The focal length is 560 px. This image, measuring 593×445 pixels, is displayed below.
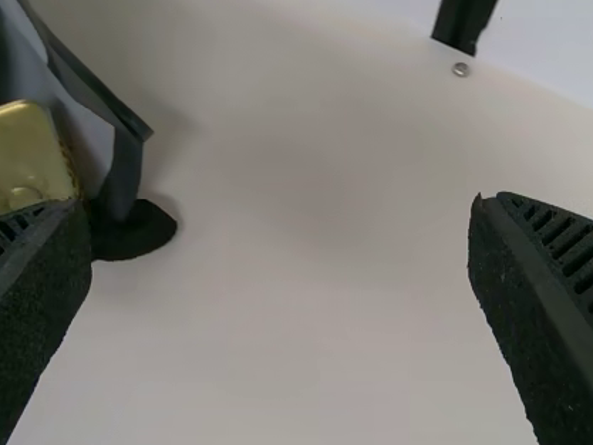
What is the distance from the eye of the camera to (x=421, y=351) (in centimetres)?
34.4

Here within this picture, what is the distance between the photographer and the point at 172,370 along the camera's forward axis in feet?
1.119

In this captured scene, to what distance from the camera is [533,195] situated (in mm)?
387

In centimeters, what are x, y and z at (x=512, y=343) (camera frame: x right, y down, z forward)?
(3.6, 2.0, 9.4)

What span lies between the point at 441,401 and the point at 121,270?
21.3 centimetres

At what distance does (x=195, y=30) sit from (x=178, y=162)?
0.125m

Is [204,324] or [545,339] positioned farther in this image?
[204,324]

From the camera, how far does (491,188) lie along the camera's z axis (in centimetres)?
39.0

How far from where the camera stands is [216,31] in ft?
1.471

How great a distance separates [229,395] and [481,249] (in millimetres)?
255

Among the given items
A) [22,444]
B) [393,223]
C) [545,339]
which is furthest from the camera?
[393,223]

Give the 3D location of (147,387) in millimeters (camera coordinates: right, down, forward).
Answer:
(-87, 95, 337)

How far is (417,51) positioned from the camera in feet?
1.446

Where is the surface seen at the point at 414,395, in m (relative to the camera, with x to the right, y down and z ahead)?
(0.070, 0.101, 0.334)

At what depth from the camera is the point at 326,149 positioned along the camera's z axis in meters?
0.403

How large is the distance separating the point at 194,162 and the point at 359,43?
16.7 cm

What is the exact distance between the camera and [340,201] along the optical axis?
0.386 m

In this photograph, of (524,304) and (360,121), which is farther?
(360,121)

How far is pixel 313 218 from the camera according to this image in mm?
381

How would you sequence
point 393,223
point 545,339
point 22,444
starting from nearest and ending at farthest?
point 545,339 → point 22,444 → point 393,223

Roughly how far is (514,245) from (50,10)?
471 mm

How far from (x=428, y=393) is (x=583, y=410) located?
281 millimetres
